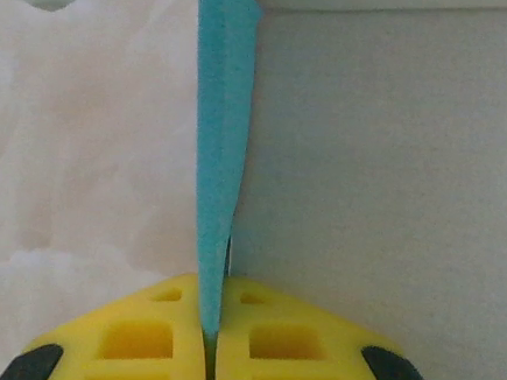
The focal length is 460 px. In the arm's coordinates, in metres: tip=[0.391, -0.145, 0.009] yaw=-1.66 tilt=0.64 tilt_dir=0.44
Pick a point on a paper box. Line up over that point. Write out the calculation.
Paper box: at (427, 175)
Spot straight below the gripper: (217, 295)
Error right in the image ≈ 0.040 m
Error up in the image ≈ 0.026 m
Image right, in the arm's axes = (cos(yaw), sin(yaw)) = (cos(-1.66), sin(-1.66)) = (-0.089, -0.996)
Image up, in the arm's axes = (-sin(yaw), cos(yaw)) = (0.996, -0.089)
Move = error right × image right + error up × image up = 0.040 × (-0.089, -0.996) + 0.026 × (0.996, -0.089) = (0.022, -0.042) m
Goal = tip + move = (0.391, -0.145) + (0.022, -0.042) = (0.413, -0.187) m
Length of the move = √(0.022² + (-0.042)²) = 0.047 m
Lined up already (within 0.02 m)? 0.047 ≥ 0.02, so no
